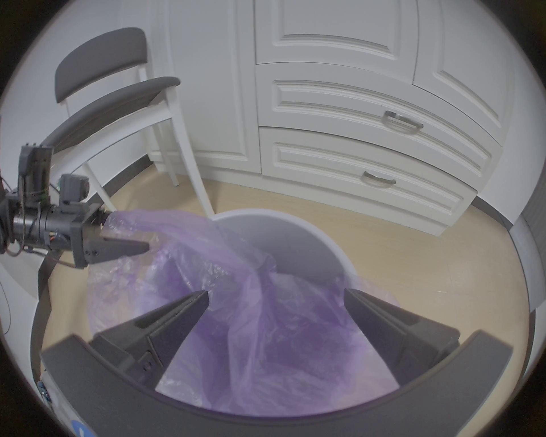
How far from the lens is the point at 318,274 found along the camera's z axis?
0.183 m

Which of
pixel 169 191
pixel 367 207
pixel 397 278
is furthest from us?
pixel 169 191

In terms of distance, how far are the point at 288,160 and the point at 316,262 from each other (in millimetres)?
383

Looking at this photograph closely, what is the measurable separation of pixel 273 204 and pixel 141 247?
46.0 cm

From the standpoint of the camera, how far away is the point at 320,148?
1.313 feet

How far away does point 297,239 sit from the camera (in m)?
0.190

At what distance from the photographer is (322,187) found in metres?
0.502

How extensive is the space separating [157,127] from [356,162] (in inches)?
30.63

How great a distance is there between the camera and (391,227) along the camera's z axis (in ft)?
1.525

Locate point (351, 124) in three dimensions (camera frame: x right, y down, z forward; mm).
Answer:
(204, -244, 317)

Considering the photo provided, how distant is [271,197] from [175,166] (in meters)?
0.587

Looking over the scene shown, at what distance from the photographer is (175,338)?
0.166 ft

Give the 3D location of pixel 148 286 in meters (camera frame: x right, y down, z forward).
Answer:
(-0.132, 0.072, 0.118)

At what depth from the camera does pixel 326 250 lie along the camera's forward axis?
0.522 feet

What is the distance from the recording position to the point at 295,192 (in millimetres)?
565

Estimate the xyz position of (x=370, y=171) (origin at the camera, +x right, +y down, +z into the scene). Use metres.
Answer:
(0.297, -0.142, 0.386)

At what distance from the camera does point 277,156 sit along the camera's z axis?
475mm

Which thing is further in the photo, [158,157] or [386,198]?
[158,157]

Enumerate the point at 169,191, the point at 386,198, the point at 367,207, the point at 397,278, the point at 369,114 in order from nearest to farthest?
1. the point at 369,114
2. the point at 397,278
3. the point at 386,198
4. the point at 367,207
5. the point at 169,191

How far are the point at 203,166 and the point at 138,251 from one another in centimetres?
61.0

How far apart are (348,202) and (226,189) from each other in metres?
0.506

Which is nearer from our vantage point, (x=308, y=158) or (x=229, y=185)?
(x=308, y=158)

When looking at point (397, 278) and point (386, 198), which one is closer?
point (397, 278)
